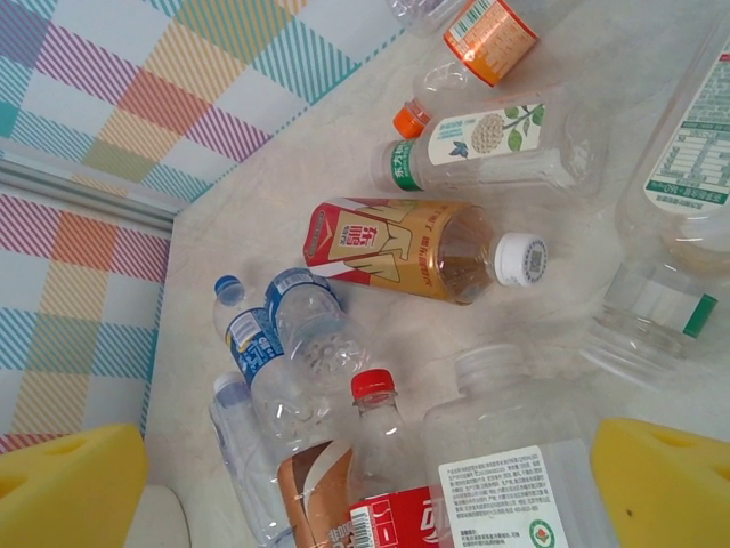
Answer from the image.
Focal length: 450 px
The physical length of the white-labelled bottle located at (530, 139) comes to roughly 11.5 cm.
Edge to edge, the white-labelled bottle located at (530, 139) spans 5.3 cm.
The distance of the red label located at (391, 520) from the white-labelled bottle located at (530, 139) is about 22.3 cm.
